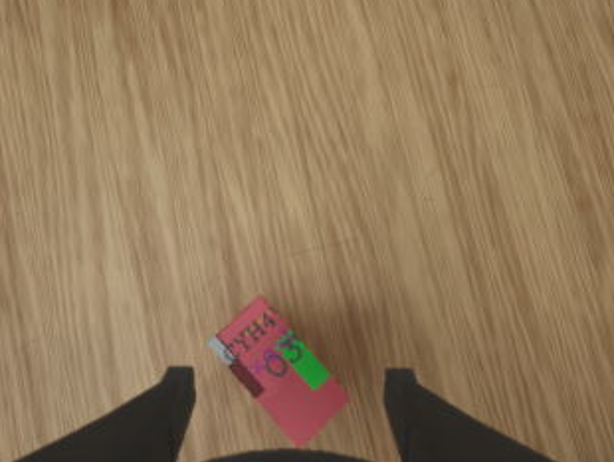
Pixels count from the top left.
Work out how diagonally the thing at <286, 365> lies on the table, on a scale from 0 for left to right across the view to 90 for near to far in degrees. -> 48 deg.
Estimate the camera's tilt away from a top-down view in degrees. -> 10 deg.
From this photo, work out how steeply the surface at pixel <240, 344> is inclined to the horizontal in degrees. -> 0 deg.
